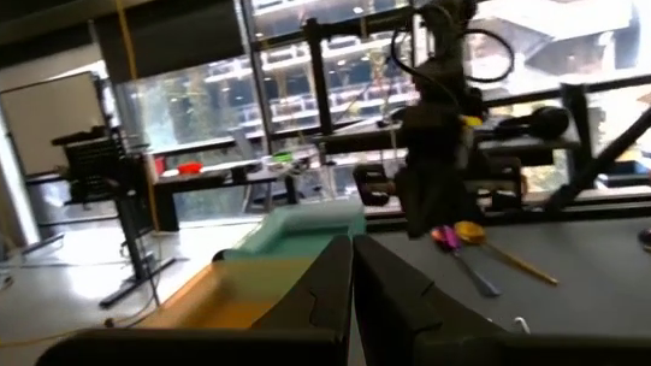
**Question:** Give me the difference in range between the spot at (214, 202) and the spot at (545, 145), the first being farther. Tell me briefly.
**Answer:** 8.2 ft behind.

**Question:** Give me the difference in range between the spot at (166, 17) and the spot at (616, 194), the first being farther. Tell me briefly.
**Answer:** 8.8 ft behind.

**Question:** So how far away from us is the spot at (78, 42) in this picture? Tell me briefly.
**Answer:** It's roughly 11.7 ft from the lens.

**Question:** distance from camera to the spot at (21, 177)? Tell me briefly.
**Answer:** The spot at (21, 177) sits about 12.3 ft away.

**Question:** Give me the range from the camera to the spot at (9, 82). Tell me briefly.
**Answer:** It's about 12.4 ft away.

